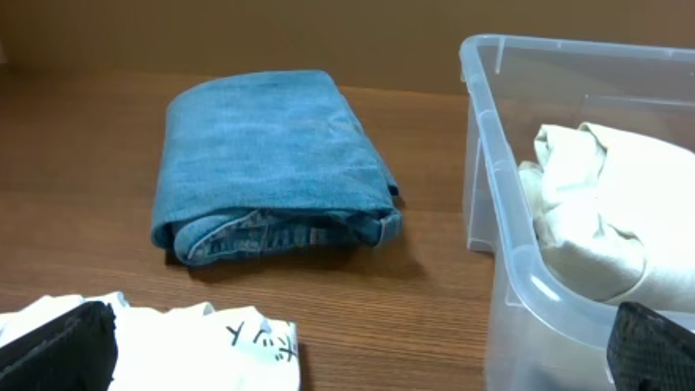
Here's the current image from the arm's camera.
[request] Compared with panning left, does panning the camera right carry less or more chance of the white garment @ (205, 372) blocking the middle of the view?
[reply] Less.
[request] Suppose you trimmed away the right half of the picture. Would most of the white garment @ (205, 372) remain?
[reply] Yes.
